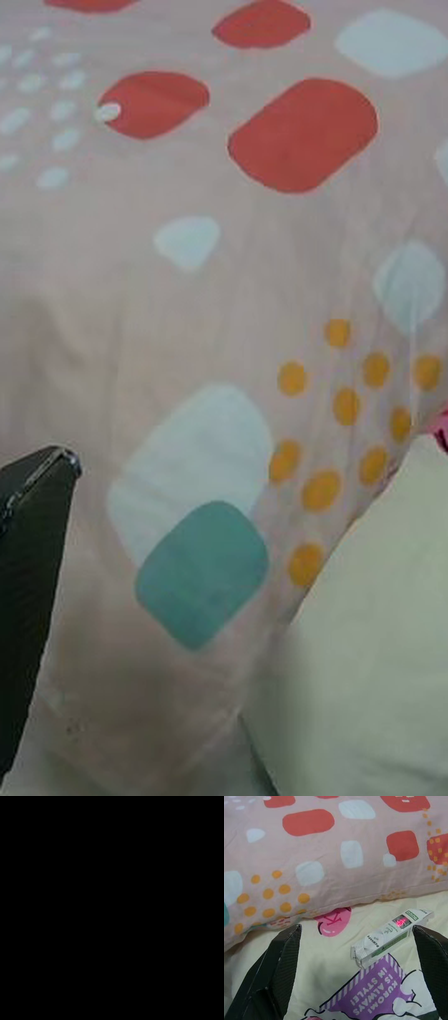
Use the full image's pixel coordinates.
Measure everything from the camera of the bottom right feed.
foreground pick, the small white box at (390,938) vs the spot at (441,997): the spot at (441,997)
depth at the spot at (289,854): 0.275 m
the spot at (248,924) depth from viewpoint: 0.271 m
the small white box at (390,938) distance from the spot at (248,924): 0.212 m
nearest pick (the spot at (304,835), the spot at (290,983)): the spot at (290,983)
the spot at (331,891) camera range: 0.294 m
